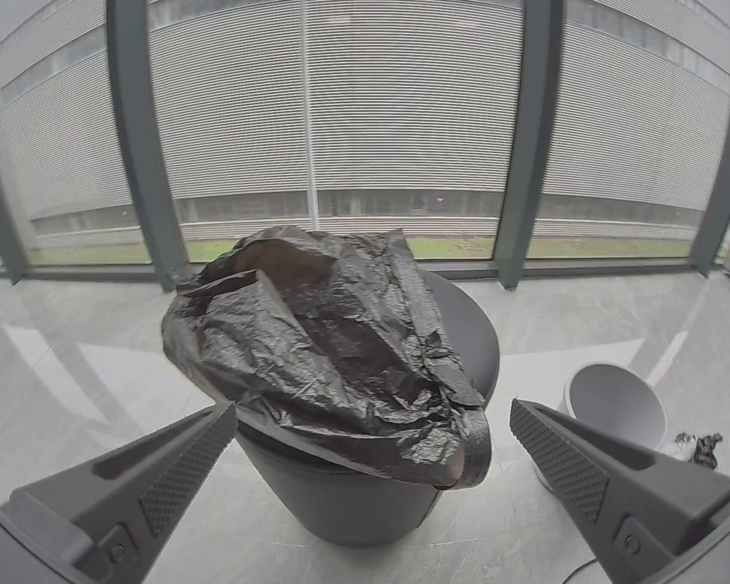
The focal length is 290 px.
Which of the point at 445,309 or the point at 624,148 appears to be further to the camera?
the point at 624,148

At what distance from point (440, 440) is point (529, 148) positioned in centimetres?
103.1

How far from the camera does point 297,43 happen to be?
74.8 cm

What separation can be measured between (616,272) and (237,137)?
183.7 centimetres

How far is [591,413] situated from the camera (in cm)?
54.4

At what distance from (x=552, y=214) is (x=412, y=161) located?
0.672 meters

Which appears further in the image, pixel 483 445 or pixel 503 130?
pixel 503 130

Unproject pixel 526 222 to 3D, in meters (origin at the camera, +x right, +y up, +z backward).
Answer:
(0.604, 0.250, -0.979)

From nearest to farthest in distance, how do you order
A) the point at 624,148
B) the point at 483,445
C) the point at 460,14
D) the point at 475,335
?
the point at 483,445, the point at 475,335, the point at 460,14, the point at 624,148

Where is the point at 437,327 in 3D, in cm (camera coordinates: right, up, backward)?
(7.6, -3.9, -30.2)

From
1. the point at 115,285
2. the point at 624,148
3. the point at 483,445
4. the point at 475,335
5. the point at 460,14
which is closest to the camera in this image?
the point at 483,445

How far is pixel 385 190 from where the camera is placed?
107.6 centimetres

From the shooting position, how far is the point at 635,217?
1.083 metres

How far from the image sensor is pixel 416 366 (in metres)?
0.259

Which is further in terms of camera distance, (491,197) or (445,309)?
(491,197)

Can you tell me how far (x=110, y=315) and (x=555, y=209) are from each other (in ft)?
6.541

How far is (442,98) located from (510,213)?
512 millimetres

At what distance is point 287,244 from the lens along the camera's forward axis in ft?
0.906

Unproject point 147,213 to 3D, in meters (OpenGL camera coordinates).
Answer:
(-0.864, 0.290, -0.958)

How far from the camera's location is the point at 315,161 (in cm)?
100.5

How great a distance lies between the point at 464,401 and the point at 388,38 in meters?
1.052

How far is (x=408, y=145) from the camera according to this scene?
96.6 centimetres

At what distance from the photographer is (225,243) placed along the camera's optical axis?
122.2 cm
